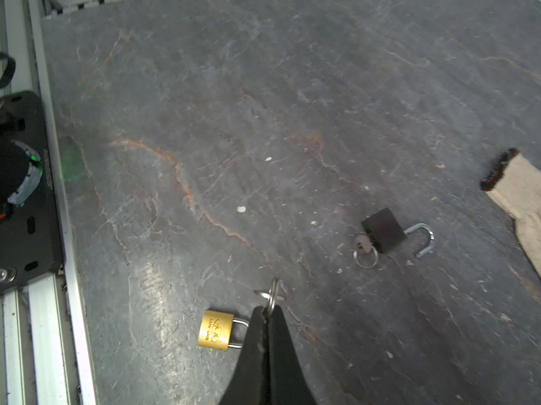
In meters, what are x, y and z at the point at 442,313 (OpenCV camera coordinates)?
(0.153, 0.092, 0.207)

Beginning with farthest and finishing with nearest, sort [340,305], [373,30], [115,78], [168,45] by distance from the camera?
[373,30]
[168,45]
[115,78]
[340,305]

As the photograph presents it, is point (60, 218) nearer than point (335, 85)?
Yes

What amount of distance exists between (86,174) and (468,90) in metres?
0.458

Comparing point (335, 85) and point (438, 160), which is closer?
point (438, 160)

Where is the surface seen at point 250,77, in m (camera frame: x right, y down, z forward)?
(-0.025, -0.147, 0.279)

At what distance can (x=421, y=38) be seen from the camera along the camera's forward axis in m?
0.315

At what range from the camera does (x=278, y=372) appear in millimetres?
66

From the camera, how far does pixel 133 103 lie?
0.259 m

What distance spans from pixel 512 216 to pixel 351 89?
211mm

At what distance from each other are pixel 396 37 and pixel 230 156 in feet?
0.945

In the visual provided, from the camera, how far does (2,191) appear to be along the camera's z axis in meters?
0.192

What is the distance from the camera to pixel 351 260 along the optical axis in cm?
21.7

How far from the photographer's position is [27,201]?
0.208 meters

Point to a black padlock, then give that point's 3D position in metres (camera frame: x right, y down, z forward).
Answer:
(384, 230), at (0.107, 0.024, 0.217)

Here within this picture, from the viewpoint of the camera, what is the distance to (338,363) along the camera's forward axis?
0.626 feet

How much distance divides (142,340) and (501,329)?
1.010 ft

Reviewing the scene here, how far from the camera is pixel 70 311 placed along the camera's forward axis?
0.196 metres
